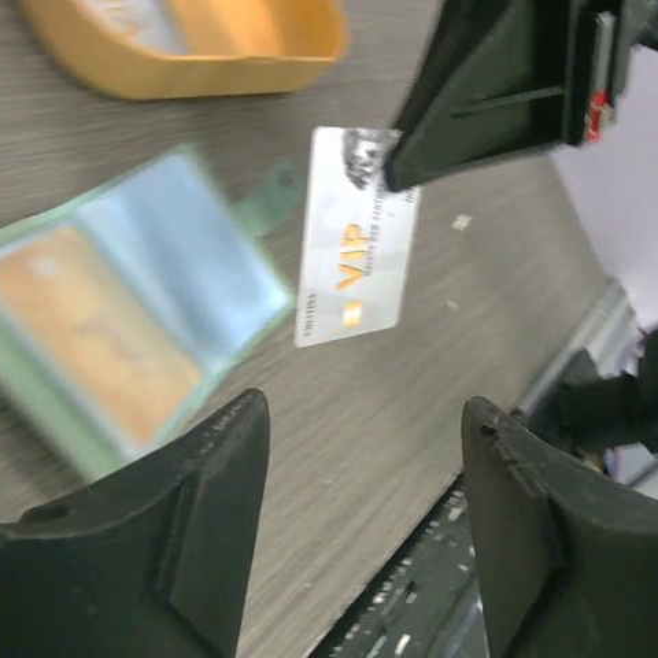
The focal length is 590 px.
The tan card lies to the gripper's left.
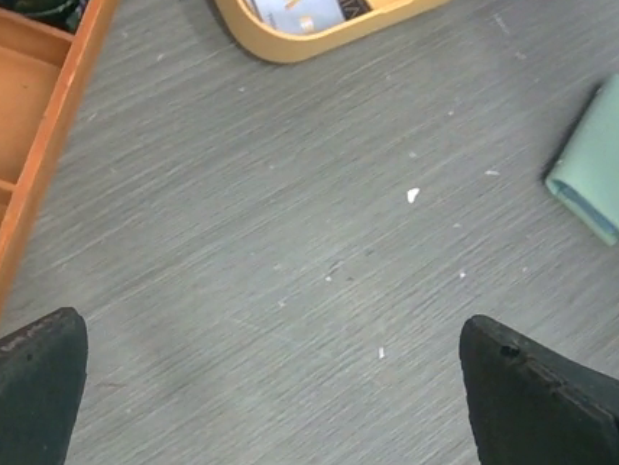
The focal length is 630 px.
The card holder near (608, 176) lies to the gripper's right.
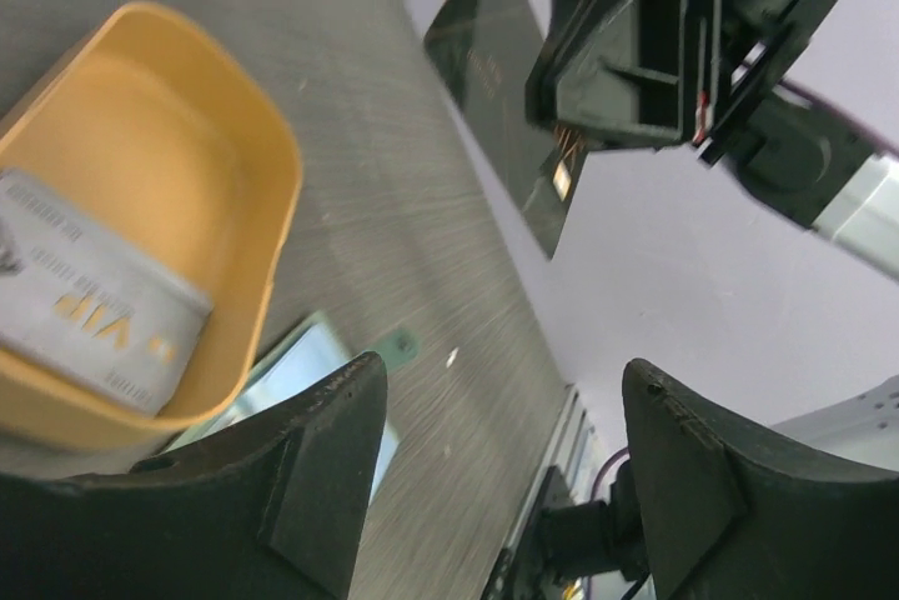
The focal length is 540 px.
The pale credit card lies to the gripper's left.
